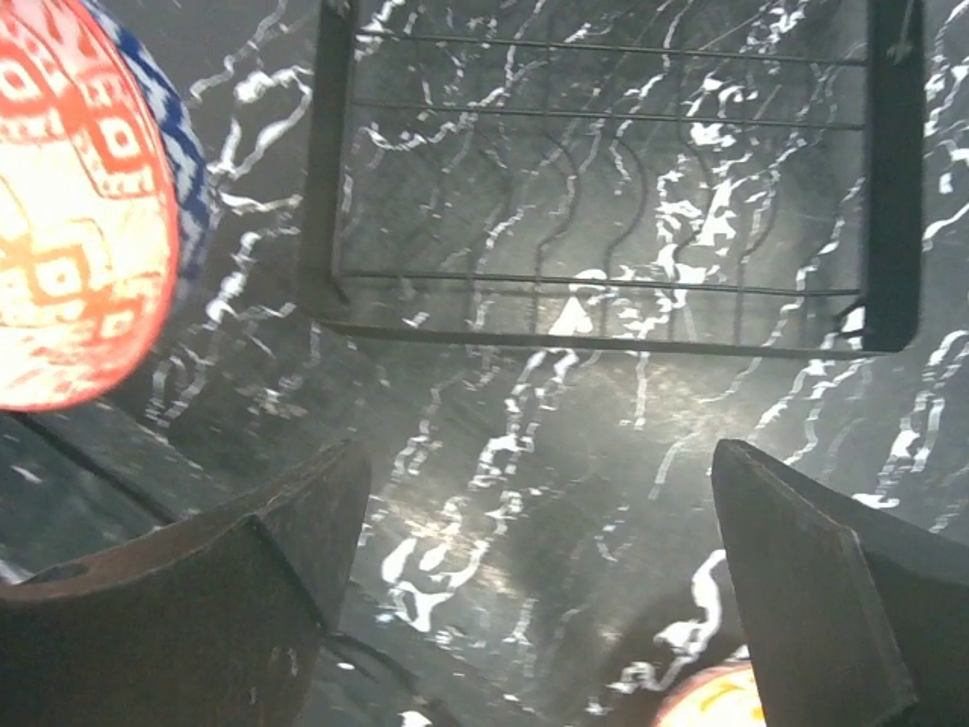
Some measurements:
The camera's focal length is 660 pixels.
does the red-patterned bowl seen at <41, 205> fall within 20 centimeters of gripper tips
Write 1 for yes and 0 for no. 1
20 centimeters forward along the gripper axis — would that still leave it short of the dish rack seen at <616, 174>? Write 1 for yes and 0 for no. 1
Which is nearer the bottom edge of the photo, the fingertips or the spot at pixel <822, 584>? The spot at pixel <822, 584>.
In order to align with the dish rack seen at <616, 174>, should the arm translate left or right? Right.
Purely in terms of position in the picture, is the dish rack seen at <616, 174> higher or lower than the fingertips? Higher.
